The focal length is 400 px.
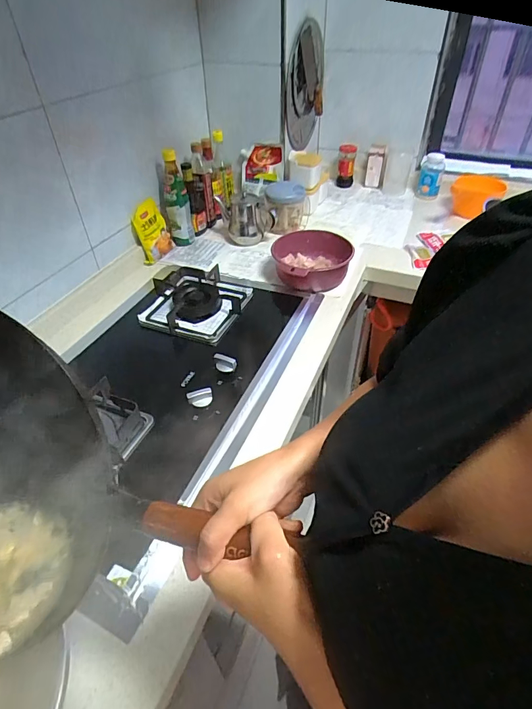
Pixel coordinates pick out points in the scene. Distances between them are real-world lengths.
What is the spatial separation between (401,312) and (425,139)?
0.651m

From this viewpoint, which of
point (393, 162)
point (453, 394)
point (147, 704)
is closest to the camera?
point (453, 394)

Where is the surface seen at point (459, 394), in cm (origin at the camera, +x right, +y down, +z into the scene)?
(14.0, 2.9, 29.3)

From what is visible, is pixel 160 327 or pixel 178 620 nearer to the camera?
pixel 178 620

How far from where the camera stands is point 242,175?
52.04 inches

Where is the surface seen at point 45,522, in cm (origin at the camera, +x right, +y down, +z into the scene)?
(-24.3, 18.5, 44.5)

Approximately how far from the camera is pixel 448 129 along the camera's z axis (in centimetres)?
152.2

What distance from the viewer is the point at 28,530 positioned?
439 mm

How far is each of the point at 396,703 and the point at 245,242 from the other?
3.634 feet

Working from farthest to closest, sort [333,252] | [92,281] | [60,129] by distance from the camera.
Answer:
[333,252] → [92,281] → [60,129]

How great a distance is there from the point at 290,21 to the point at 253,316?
873 millimetres

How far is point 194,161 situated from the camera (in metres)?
1.182

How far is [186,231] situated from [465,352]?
39.96 inches

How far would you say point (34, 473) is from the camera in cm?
48.6

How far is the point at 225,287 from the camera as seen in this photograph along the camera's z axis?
1.014m

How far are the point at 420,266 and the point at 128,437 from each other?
0.872 meters

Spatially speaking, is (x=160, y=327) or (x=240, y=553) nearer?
(x=240, y=553)

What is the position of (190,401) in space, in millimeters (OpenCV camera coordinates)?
(-135, 84, 722)

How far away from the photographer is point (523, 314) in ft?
0.858

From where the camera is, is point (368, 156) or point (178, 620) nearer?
point (178, 620)

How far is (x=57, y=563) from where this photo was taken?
0.416 meters

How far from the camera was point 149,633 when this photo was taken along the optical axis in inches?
19.33

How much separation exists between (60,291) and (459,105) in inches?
59.93
